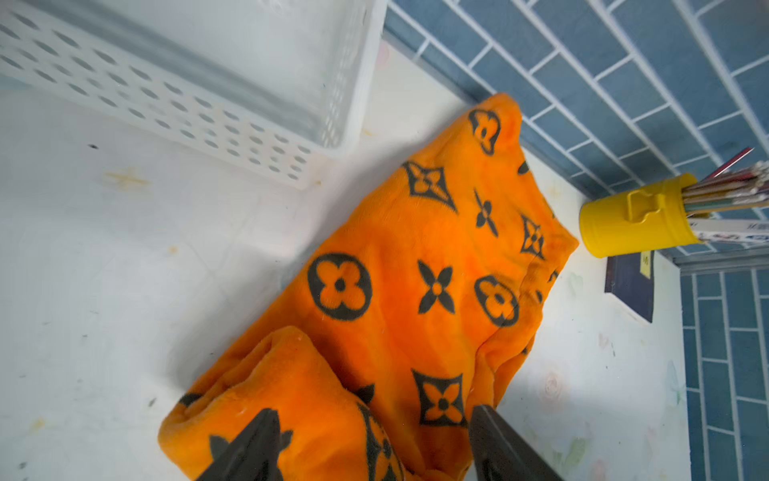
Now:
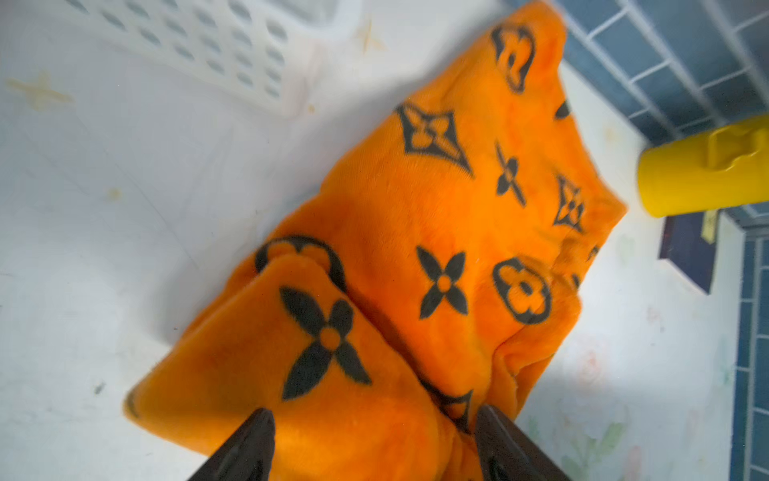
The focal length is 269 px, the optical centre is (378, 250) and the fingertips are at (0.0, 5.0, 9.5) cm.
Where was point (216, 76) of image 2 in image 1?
[253, 165]
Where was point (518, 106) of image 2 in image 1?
[490, 164]
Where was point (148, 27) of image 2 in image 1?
[212, 139]
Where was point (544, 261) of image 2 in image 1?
[514, 279]
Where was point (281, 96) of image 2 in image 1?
[299, 179]
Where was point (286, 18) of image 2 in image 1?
[313, 144]
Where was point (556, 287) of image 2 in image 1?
[523, 299]
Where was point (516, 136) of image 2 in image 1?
[489, 185]
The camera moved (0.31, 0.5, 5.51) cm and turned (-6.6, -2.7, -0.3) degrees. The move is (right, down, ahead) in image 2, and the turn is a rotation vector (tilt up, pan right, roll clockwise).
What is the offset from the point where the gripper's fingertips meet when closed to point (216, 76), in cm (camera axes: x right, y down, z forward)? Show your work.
In image 1: (253, 165)
Lens distortion: small
Without the rotation = (253, 165) rotated by (6.6, 2.7, 0.3) degrees = (264, 131)
Parallax in y = 131 - 76 = 55 px
Pixels from centre = 131 - 250 = -119 px
Depth = (focal length * move down - pixels from centre * move ahead) / parallax = (269 * 0.5 - (-119) * 5.51) / 55 = (134.5 - (-655.69)) / 55 = 790.19 / 55 = 14.4 cm
Right of the camera ≈ -8.7 cm
Down from the camera ≈ -8.7 cm
From the fingertips = (right, down, depth) - fingertips = (-8.7, -8.7, 14.4) - (0.0, 5.0, 9.5) = (-8.7, -13.7, 4.9) cm
Between the fingers? no
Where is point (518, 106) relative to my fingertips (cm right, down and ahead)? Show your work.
In image 1: (490, 164)
Lens distortion: small, but non-square pixels can throw off triangulation
Depth ≈ 24.0 cm
Right of the camera ≈ 12.5 cm
Down from the camera ≈ -12.0 cm
From the fingertips = (right, down, depth) - fingertips = (12.5, -12.0, 24.0) - (0.0, 5.0, 9.5) = (12.5, -17.0, 14.5) cm
Between the fingers? no
